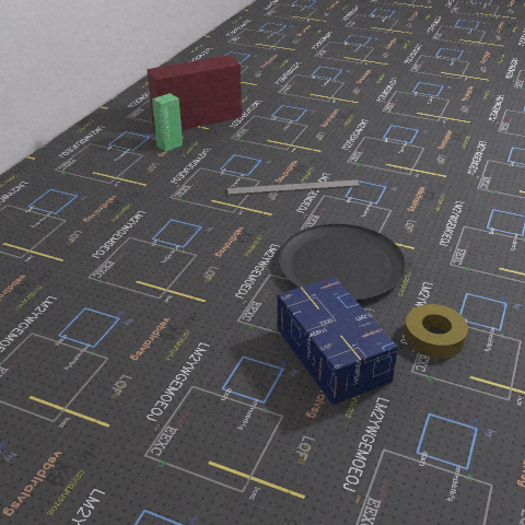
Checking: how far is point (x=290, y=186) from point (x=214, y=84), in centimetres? 25
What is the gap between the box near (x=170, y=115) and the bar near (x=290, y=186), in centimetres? 16
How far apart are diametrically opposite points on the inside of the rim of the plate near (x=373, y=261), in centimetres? 15
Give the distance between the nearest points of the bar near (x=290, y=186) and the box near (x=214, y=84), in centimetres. 21
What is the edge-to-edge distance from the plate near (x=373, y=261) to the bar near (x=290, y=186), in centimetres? 10
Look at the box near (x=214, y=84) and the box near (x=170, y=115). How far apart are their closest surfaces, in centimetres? 3
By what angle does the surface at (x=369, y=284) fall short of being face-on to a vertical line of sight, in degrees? 0
